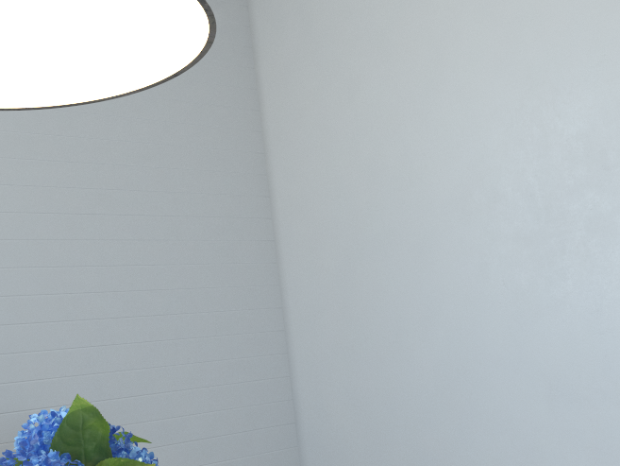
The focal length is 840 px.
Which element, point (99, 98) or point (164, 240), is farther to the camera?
point (164, 240)

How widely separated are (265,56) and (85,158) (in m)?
1.50

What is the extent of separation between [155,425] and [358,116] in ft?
6.96

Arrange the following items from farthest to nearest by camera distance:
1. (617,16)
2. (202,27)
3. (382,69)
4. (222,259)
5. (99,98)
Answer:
(222,259)
(382,69)
(617,16)
(99,98)
(202,27)

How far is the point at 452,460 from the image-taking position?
4340 mm

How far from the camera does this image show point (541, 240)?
13.0 ft

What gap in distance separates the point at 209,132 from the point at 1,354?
1.92m

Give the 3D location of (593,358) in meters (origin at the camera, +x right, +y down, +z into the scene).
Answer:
(1.26, 0.56, 3.73)

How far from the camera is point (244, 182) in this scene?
17.9 feet

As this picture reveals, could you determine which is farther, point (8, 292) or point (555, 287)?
point (8, 292)

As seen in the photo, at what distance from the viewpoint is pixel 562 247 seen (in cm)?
386

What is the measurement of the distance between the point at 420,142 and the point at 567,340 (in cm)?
133

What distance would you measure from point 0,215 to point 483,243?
2501 mm

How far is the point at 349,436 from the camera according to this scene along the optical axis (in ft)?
16.2

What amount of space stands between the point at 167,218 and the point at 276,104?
110cm

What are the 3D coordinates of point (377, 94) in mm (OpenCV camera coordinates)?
(385, -787, 4779)

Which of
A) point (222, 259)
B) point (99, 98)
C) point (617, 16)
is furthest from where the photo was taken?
point (222, 259)

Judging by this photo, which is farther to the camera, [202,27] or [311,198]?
[311,198]

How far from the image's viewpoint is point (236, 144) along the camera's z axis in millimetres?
5461

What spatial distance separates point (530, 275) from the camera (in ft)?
13.1

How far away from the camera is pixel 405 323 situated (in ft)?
15.1

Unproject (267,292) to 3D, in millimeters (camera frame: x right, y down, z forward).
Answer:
(-274, 384, 5385)

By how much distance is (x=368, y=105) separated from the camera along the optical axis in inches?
191
